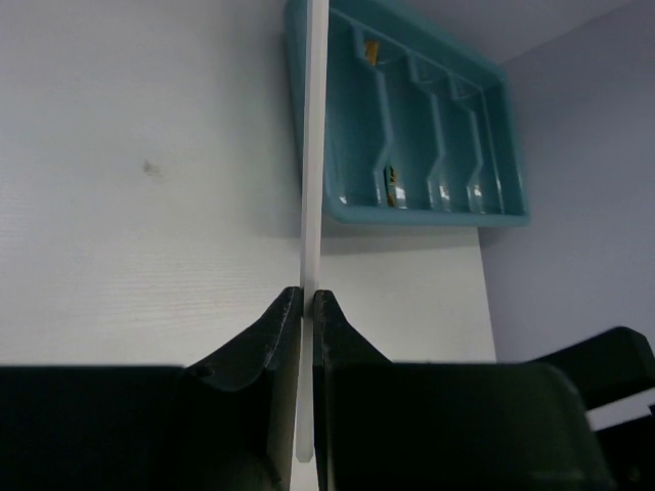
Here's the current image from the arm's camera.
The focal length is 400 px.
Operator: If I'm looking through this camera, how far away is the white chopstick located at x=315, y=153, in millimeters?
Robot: 125 mm
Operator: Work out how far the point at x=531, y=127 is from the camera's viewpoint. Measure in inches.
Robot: 29.4 in
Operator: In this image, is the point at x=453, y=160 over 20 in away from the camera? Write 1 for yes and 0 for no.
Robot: 1
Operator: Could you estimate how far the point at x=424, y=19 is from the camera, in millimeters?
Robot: 562 mm
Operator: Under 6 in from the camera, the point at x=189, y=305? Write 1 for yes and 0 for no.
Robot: 0
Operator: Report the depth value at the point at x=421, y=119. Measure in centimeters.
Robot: 57.6 cm
